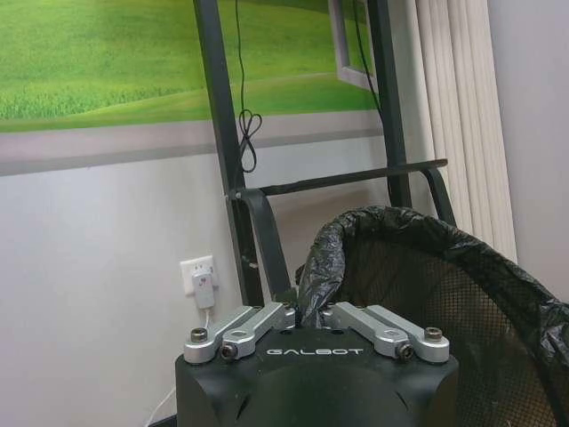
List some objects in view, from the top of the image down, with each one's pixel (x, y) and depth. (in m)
1. green landscape picture: [64, 64], 0.751 m
2. beige curtain: [451, 109], 1.087 m
3. black cable: [249, 122], 0.869 m
4. black metal rack: [248, 209], 0.788 m
5. white wall socket: [204, 264], 0.892 m
6. white power plug: [202, 282], 0.864 m
7. black mesh trash can: [508, 334], 0.273 m

